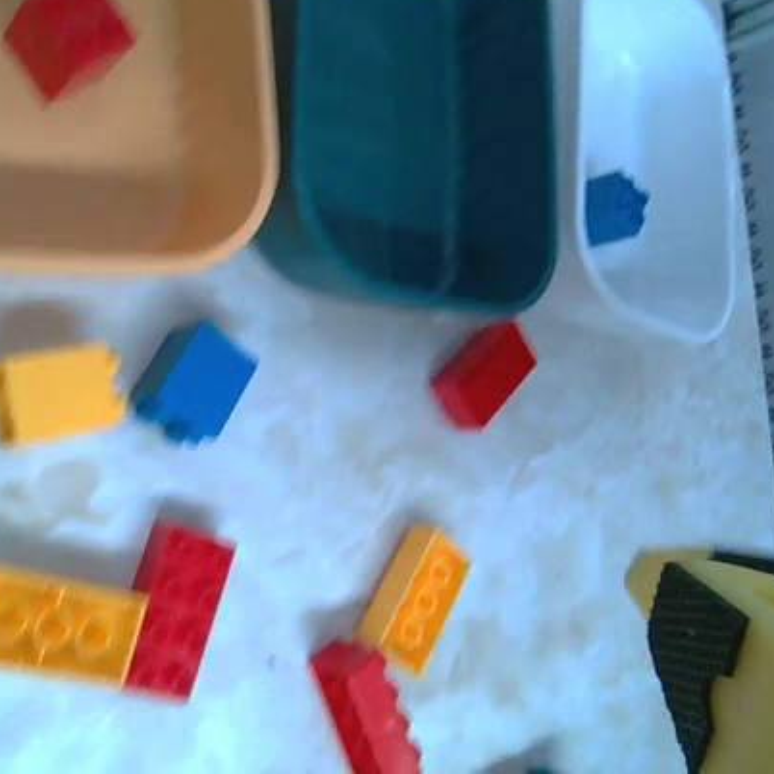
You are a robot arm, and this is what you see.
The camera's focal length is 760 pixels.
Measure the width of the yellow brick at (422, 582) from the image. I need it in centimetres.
3.8 cm.
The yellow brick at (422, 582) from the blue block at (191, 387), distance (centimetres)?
16.0 cm.
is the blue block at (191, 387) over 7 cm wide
No.
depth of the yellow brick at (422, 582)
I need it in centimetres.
37.1 cm.
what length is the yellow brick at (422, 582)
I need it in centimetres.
6.3 cm.
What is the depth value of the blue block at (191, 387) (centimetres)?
30.3 cm.
